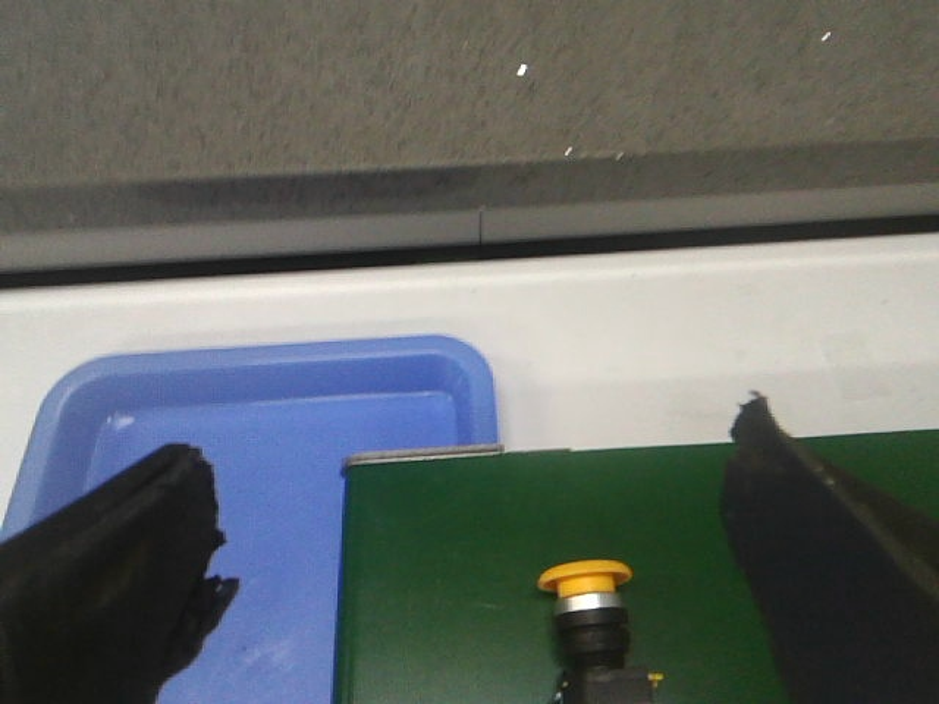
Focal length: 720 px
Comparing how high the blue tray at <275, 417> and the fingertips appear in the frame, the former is higher.
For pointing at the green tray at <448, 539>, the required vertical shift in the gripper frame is down.
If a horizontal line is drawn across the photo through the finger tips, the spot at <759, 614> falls below it.
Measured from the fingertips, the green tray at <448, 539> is 22.0 cm away.
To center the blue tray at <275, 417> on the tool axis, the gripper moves 11.4 cm left and 13.6 cm down.
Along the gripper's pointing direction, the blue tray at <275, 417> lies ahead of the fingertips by 29.6 cm.
